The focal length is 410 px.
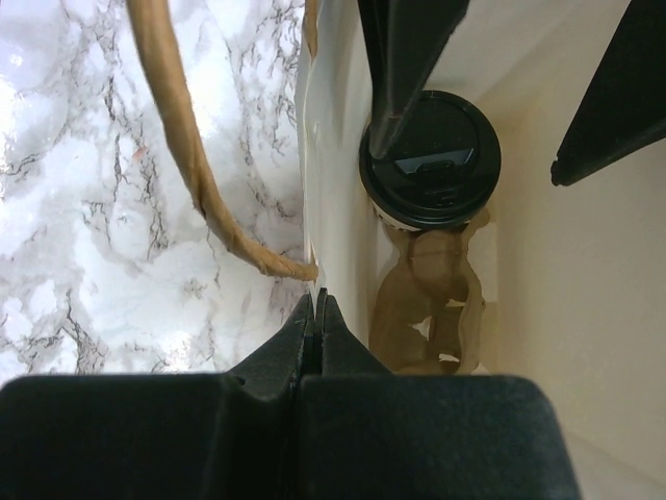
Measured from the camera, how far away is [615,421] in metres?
0.206

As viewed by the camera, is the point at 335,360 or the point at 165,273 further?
the point at 165,273

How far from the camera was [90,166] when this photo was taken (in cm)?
27.9

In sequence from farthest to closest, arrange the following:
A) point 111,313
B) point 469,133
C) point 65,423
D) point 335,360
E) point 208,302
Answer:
point 208,302, point 111,313, point 469,133, point 335,360, point 65,423

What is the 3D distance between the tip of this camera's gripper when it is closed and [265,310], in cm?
19.5

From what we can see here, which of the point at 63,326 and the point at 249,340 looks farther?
the point at 249,340

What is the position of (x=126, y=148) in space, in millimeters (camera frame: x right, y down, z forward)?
(-150, -74, 291)

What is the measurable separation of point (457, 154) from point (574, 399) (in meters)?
0.158

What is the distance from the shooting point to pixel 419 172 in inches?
9.88

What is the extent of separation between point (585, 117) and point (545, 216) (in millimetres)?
102

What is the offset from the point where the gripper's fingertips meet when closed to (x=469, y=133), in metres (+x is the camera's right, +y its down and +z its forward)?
(0.090, -0.094, 0.105)

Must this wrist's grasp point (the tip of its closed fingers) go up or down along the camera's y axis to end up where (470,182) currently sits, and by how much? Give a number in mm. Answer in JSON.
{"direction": "up", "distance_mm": 62}

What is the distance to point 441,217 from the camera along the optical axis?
25.3 centimetres

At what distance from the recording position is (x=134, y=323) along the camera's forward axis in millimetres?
289

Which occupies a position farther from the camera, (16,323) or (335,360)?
(16,323)

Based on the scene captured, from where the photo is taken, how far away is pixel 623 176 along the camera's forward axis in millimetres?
215

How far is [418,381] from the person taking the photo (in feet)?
0.112

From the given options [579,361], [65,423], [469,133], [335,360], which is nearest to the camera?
[65,423]

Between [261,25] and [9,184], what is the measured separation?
8.85 inches

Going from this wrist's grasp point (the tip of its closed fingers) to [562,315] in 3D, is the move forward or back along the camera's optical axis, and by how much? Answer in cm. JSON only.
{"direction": "forward", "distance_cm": 9.8}

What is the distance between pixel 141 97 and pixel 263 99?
0.095m

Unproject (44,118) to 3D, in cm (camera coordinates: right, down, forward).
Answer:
(-19.4, -8.9, 26.8)

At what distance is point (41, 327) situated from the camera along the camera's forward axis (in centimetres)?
26.3

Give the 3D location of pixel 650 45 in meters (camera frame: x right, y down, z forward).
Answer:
(0.114, -0.075, 0.146)

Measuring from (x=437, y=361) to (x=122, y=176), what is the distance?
0.267 m

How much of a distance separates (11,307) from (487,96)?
0.340m

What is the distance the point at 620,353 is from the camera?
0.679 feet
